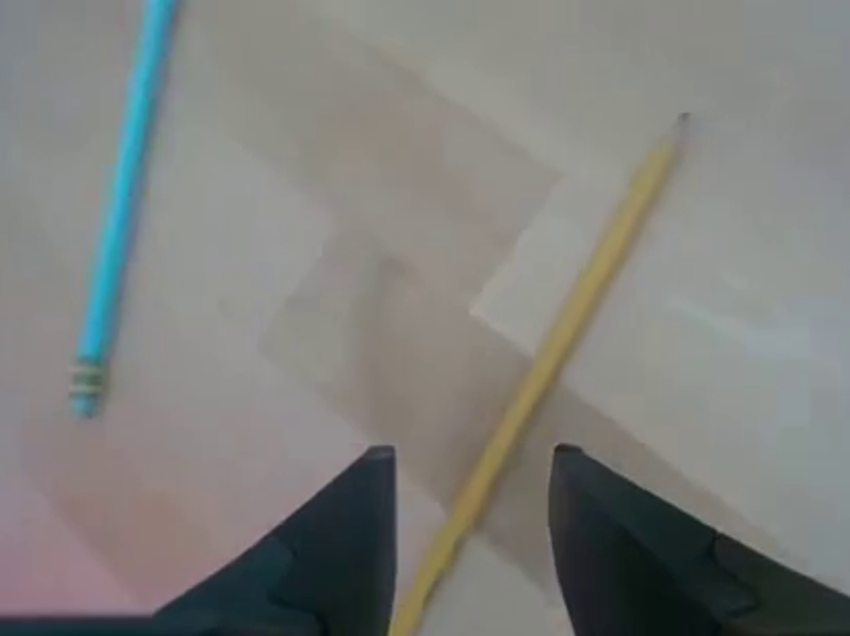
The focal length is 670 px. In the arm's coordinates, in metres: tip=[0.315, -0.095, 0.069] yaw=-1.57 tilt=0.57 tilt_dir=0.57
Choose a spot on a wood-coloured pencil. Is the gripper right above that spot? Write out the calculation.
Wood-coloured pencil: at (561, 349)
Where the gripper would land: (545, 470)
Error right in the picture ≈ 0.005 m
Error up in the picture ≈ 0.031 m
Picture right, in the arm's axes = (cos(yaw), sin(yaw)) = (cos(-1.57), sin(-1.57)) = (0.001, -1.000)
Picture up, in the arm's axes = (-sin(yaw), cos(yaw)) = (1.000, 0.001)
Move = error right × picture right + error up × picture up = 0.005 × (0.001, -1.000) + 0.031 × (1.000, 0.001) = (0.031, -0.005) m
Goal = tip + move = (0.315, -0.095) + (0.031, -0.005) = (0.346, -0.100) m
Length of the move = √(0.031² + (-0.005)²) = 0.031 m
Lined up (within 0.02 m)? 0.031 ≥ 0.02, so no
